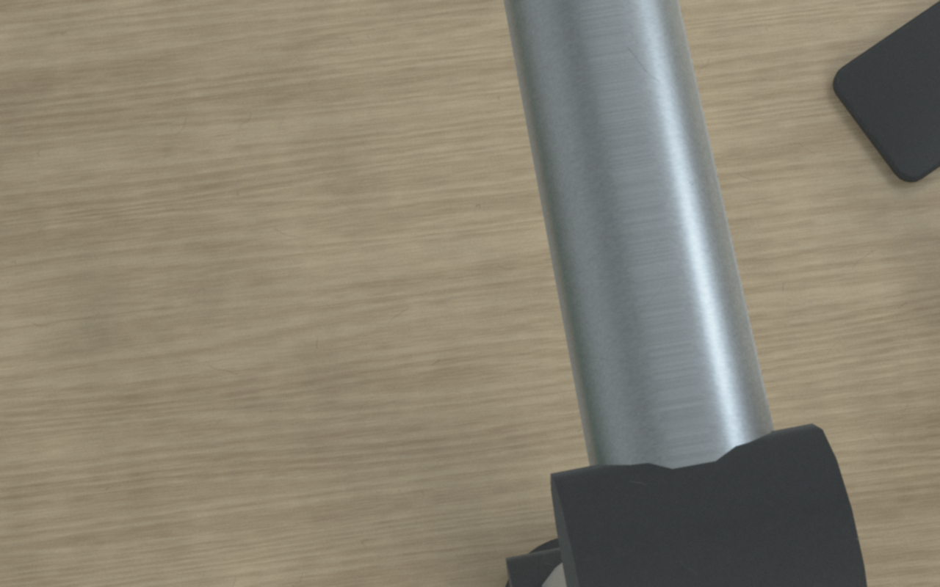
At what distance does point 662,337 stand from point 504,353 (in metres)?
0.661

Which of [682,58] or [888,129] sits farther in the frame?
[888,129]

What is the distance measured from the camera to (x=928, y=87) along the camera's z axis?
1233mm

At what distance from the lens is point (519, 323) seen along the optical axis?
1.220 meters

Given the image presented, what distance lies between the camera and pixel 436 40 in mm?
1246

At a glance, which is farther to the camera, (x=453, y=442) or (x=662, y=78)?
(x=453, y=442)

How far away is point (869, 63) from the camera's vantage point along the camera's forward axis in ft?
4.053

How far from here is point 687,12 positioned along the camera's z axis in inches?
49.17

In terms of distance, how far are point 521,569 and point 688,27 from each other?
0.322m

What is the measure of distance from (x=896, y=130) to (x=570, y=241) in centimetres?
68.2

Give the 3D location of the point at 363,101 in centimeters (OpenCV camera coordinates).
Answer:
(-5.5, -10.0, 124.1)

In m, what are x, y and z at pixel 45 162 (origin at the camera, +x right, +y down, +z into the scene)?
(-0.219, -0.068, 1.235)

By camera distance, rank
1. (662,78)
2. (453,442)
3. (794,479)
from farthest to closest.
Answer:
1. (453,442)
2. (662,78)
3. (794,479)

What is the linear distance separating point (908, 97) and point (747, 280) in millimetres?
127

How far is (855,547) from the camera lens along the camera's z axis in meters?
0.528

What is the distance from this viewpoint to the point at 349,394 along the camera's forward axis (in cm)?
121.4

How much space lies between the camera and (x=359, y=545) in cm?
120.0

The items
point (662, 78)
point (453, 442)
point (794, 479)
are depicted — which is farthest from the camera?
point (453, 442)

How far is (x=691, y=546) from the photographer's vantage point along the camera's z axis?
0.528 m

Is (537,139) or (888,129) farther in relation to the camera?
(888,129)

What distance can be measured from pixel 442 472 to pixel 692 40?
26.0 cm

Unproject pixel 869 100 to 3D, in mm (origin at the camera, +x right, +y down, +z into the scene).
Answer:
(206, -99, 1232)

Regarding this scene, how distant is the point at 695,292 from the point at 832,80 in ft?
2.299
